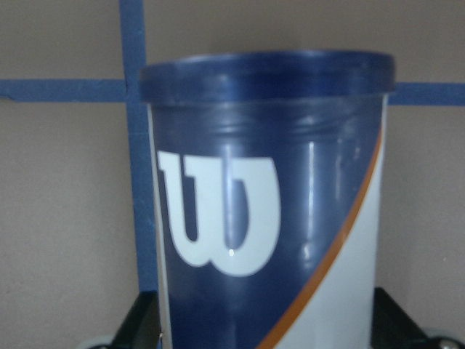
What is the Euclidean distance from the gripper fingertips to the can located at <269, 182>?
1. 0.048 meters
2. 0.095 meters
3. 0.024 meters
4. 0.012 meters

2.

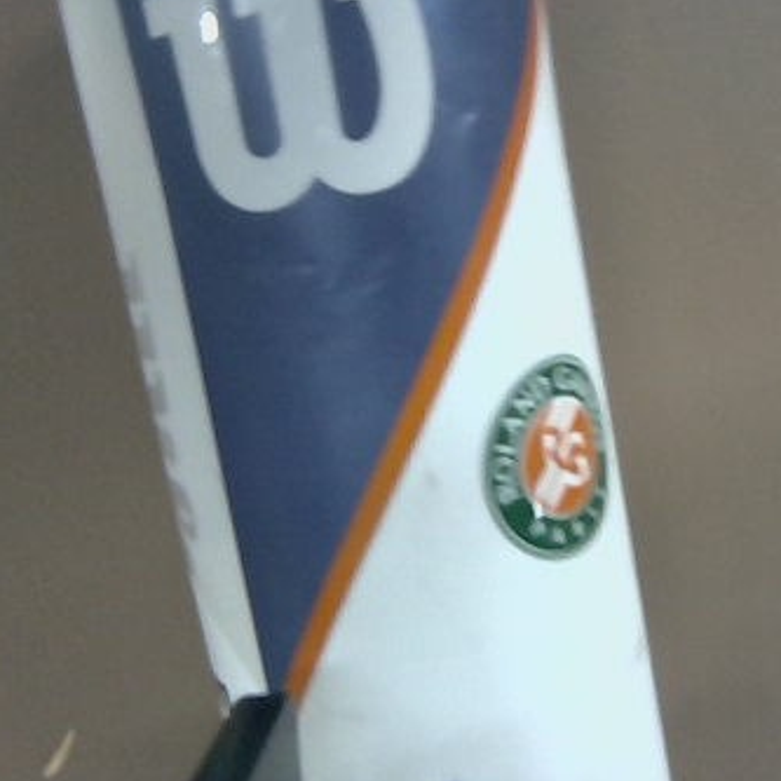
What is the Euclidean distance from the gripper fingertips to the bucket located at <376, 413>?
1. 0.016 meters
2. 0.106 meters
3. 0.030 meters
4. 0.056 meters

4.

